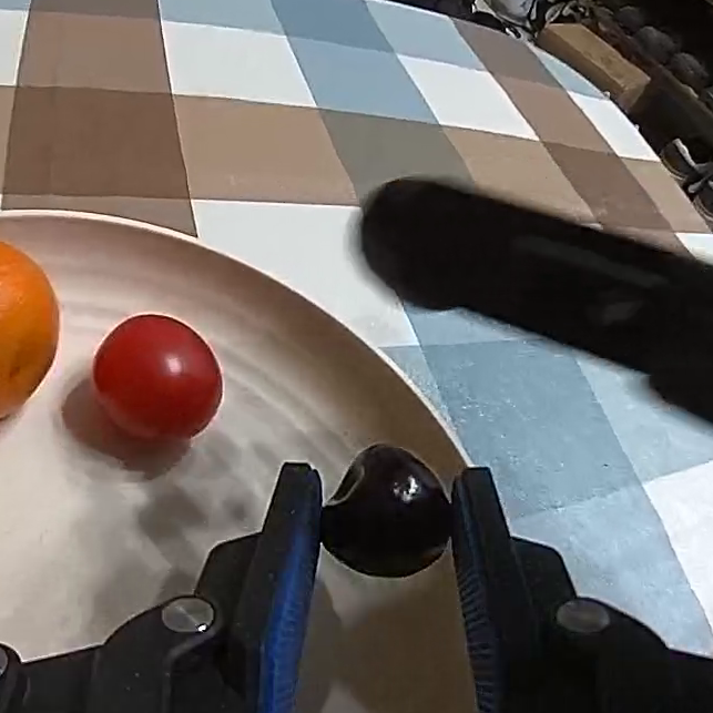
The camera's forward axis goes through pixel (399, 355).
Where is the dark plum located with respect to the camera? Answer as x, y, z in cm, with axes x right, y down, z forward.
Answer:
0.1, 4.3, 12.1
